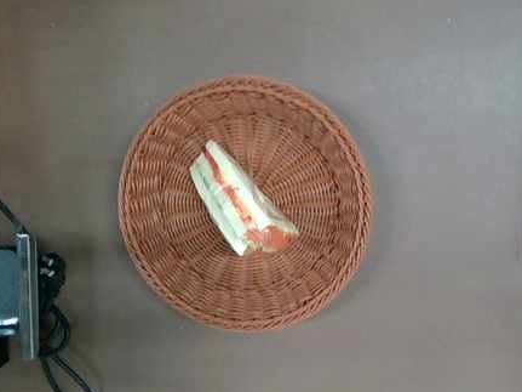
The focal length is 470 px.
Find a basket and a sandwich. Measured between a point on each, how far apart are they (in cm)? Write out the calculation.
Basket: at (327, 270), depth: about 57.7 cm
Sandwich: at (242, 200), depth: about 48.9 cm
Offset across the image: about 11.8 cm
Depth offset = 57.7 - 48.9 = 8.8 cm
Total distance = sqrt(offset across the image^2 + depth offset^2) = sqrt(11.8^2 + 8.8^2) = 14.7 cm
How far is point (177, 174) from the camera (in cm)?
57.4
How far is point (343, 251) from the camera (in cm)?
56.5
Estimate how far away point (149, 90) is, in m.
0.565
